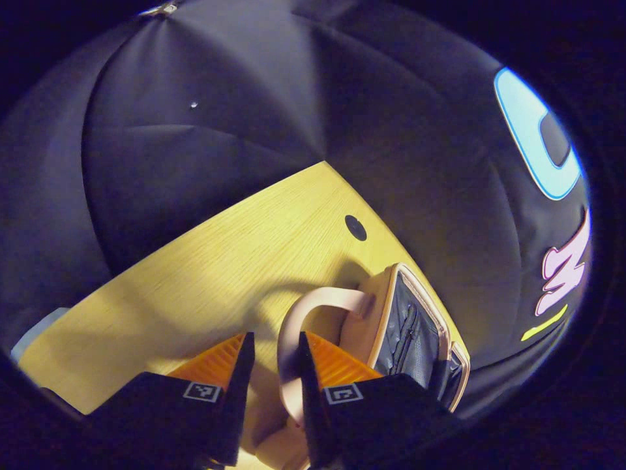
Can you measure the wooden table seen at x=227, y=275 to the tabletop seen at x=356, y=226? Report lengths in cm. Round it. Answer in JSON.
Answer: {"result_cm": 26}
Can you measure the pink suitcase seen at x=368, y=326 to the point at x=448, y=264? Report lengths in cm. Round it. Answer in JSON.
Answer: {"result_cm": 38}
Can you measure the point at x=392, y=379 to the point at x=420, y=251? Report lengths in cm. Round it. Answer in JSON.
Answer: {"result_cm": 45}
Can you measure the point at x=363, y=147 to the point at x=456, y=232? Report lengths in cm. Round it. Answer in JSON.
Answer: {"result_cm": 27}
